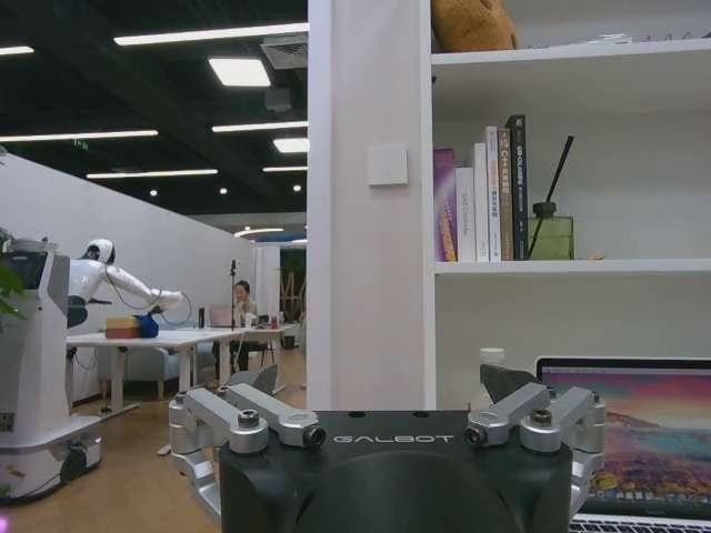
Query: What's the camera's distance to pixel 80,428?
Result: The depth is 8.2 feet.
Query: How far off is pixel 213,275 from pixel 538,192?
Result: Best guess: 20.4 feet.
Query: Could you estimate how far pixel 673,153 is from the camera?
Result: Roughly 2.9 feet from the viewpoint.
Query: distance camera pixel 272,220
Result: Pixel 272,220 sits about 23.2 feet away.
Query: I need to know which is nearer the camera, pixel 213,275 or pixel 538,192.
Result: Pixel 538,192 is in front.
